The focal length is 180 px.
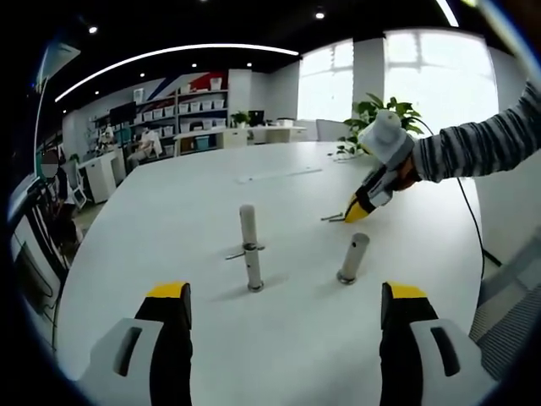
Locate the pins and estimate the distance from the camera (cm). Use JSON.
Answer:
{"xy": [254, 271], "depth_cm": 17.3}

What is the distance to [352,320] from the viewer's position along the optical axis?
151 millimetres

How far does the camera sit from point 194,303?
0.162m

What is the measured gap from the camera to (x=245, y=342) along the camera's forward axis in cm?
13.1

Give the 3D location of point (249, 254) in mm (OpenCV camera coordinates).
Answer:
(-31, 43, 161)

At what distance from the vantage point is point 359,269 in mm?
217

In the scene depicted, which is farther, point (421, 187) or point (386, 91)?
point (386, 91)

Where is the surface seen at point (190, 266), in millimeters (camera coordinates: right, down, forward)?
(-125, 80, 212)

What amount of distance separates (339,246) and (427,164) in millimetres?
184

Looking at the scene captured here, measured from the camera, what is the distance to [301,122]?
13.396 ft

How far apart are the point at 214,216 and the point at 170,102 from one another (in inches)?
212.54

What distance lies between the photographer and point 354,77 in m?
2.329

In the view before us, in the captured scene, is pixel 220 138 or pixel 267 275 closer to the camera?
pixel 267 275

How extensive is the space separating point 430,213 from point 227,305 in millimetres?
501

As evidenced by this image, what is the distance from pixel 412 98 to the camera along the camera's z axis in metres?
1.685

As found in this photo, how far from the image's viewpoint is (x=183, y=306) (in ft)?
0.241

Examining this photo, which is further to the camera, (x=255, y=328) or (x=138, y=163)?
(x=138, y=163)

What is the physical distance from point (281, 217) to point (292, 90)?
16.419ft
